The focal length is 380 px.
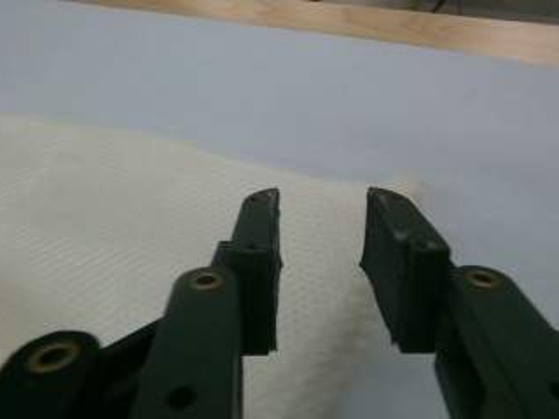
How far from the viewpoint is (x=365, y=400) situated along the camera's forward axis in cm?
13.1

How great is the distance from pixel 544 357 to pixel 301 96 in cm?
20.2

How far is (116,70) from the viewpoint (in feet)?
0.929

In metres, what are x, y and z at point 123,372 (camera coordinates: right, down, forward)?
(-0.026, 0.027, 0.064)

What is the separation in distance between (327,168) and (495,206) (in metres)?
0.079

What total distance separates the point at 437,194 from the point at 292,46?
0.155 m

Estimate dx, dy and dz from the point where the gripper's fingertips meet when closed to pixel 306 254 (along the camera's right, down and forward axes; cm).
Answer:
(-0.3, 1.3, 5.5)

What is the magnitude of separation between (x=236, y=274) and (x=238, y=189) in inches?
4.80

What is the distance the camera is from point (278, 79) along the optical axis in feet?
0.801

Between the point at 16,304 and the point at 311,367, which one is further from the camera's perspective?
the point at 16,304

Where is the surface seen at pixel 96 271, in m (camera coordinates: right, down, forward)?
(-0.086, 0.029, 0.184)

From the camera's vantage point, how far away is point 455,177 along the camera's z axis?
174mm

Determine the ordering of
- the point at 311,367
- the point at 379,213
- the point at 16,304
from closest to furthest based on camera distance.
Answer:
the point at 379,213 < the point at 311,367 < the point at 16,304

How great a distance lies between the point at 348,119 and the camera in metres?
0.212

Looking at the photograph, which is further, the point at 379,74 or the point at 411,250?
the point at 379,74

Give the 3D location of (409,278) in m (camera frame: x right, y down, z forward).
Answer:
(0.026, 0.014, 0.074)

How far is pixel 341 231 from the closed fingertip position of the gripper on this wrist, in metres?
0.059

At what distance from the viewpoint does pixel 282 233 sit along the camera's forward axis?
0.175 meters

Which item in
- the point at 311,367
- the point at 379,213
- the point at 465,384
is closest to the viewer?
the point at 465,384

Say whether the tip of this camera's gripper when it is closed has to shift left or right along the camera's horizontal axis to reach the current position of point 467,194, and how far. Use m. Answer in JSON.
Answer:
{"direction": "right", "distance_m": 0.070}

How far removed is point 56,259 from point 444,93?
8.79 inches

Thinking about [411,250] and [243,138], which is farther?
[243,138]

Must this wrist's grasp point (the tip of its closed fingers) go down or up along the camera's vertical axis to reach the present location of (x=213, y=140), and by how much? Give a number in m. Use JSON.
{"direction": "up", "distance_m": 0.046}

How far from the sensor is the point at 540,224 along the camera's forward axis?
5.98 inches

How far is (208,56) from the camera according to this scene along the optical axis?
0.277 metres

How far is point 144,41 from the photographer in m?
0.306
